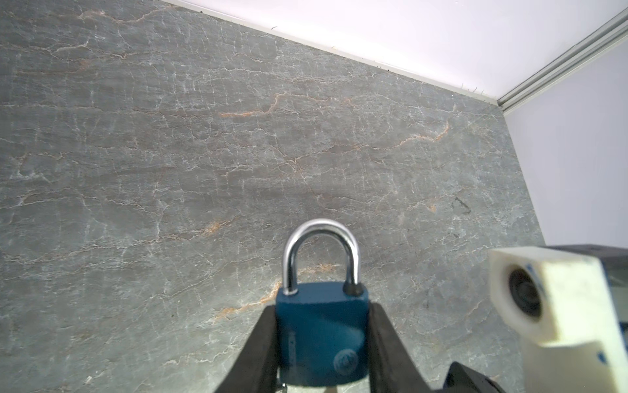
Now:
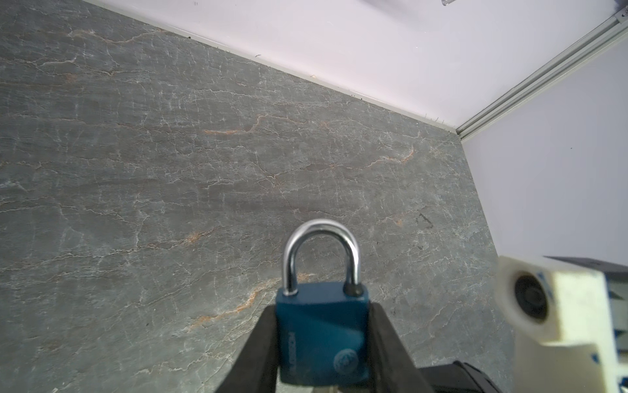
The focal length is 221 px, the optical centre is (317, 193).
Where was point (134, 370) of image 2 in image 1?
[162, 361]
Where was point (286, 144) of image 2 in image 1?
[307, 124]
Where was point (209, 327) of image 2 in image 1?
[233, 319]
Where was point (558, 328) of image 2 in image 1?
moved
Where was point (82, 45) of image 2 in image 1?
[94, 27]
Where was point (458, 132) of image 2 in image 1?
[500, 103]
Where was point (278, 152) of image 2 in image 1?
[298, 133]
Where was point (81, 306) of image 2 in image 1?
[108, 297]
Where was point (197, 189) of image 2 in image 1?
[216, 176]
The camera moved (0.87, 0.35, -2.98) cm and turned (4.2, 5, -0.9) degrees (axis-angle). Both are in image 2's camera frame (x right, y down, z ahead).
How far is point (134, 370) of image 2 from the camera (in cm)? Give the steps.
In image 1: (162, 361)
Lens distortion: small, but non-square pixels can throw off triangulation
Depth by eye ≈ 23.9 cm
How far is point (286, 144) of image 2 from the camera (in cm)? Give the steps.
In image 1: (307, 124)
Lens distortion: small
Corrected for the turn = (307, 124) rotated by (-4.2, -5, 0.9) degrees = (289, 141)
Parallax in x = 289 - 286 = 3 px, too small to triangulate
Depth by eye ≈ 42.6 cm
